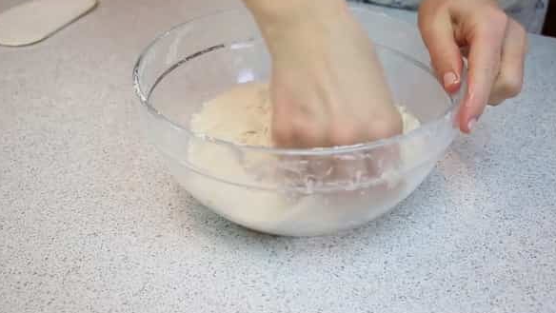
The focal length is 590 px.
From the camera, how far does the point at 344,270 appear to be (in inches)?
20.9

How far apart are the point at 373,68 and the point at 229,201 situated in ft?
0.57

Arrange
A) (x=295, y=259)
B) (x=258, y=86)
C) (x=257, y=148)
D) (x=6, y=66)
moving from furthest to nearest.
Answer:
1. (x=6, y=66)
2. (x=258, y=86)
3. (x=295, y=259)
4. (x=257, y=148)

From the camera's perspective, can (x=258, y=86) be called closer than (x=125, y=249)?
No

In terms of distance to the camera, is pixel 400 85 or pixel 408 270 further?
pixel 400 85

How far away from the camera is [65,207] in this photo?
1.99 feet

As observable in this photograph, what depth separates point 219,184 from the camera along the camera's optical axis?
52 cm

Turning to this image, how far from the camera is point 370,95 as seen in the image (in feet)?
1.69

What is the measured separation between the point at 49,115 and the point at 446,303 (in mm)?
533

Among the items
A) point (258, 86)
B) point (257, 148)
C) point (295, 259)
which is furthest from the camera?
point (258, 86)

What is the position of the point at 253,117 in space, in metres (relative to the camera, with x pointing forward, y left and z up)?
(0.62, 0.03, 0.04)

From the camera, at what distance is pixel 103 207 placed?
61cm

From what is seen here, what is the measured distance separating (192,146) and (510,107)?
450 mm

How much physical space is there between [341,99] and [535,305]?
233mm

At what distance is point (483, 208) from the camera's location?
60 cm

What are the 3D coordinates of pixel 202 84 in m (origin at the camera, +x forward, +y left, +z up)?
(0.74, 0.09, 0.09)

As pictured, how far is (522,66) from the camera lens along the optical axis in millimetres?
610

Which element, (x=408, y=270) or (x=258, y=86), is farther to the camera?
(x=258, y=86)

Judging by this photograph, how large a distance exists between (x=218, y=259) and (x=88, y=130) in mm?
287

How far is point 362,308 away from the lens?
493 millimetres

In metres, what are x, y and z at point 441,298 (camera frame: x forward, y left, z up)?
(0.50, -0.14, -0.12)

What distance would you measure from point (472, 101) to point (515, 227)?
5.3 inches

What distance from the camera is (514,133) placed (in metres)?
0.71
